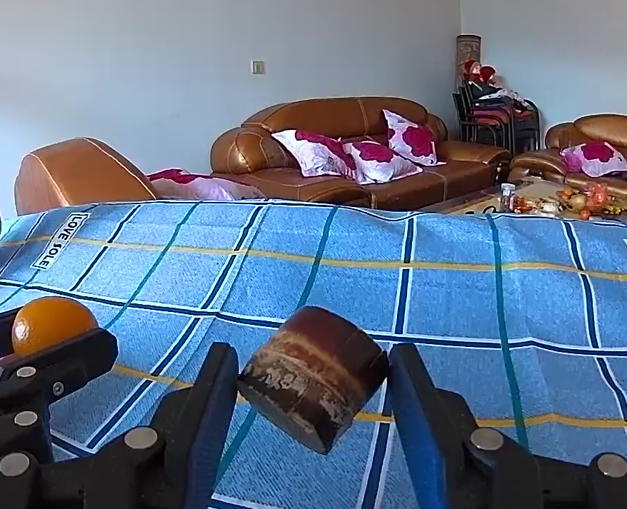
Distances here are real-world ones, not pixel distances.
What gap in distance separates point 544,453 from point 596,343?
132 mm

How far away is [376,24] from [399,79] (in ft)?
1.758

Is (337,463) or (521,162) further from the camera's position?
(521,162)

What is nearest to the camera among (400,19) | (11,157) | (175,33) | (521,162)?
(11,157)

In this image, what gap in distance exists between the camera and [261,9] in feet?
8.540

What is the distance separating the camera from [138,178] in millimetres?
1209

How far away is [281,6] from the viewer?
268.9 centimetres

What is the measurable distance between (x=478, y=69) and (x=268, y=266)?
402.3 centimetres

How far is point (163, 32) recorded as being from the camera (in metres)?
2.249

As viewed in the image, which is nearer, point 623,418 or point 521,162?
point 623,418

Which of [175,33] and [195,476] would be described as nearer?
[195,476]

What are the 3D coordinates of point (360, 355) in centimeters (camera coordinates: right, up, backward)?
(1.2, -2.6, -11.2)

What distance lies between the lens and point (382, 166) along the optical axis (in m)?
2.526

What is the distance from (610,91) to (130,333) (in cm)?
417.0

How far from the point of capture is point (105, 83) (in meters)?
2.122

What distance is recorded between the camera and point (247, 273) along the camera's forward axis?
381 mm

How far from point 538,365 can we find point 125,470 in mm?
274

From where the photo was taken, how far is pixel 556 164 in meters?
2.838

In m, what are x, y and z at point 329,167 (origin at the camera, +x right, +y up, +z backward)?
(0.087, 0.469, -2.336)

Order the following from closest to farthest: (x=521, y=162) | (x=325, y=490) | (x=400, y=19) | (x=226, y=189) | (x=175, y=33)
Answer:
1. (x=325, y=490)
2. (x=226, y=189)
3. (x=175, y=33)
4. (x=521, y=162)
5. (x=400, y=19)

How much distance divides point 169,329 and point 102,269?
0.451ft

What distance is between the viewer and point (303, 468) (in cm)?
20.9

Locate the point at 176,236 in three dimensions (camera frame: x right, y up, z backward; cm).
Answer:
(-14.1, 1.8, -43.7)
